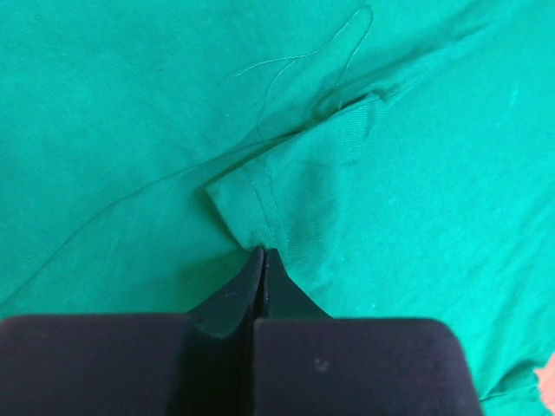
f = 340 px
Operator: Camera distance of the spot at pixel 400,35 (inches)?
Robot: 6.1 inches
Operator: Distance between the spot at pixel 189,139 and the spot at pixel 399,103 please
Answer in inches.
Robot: 4.1 inches
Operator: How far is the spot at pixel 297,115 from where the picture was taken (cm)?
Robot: 14.7 centimetres
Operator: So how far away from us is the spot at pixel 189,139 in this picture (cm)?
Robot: 13.0 centimetres
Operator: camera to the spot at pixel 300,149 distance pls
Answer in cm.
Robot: 15.1 centimetres
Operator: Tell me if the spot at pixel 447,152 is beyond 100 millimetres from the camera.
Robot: yes
